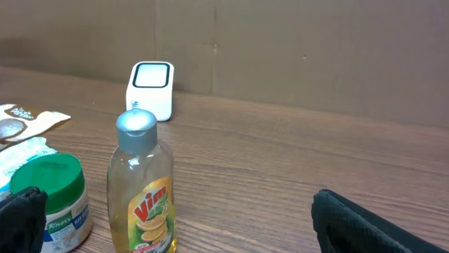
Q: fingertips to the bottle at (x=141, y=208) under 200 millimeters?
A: Yes
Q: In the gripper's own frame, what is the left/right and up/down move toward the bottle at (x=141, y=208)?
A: Move 36 millimeters to the left and 93 millimeters down.
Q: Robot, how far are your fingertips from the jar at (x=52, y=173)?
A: The gap is 216 millimeters.
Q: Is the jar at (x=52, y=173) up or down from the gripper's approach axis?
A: To aim directly at the jar at (x=52, y=173), the end effector must shift, in its own frame, down.
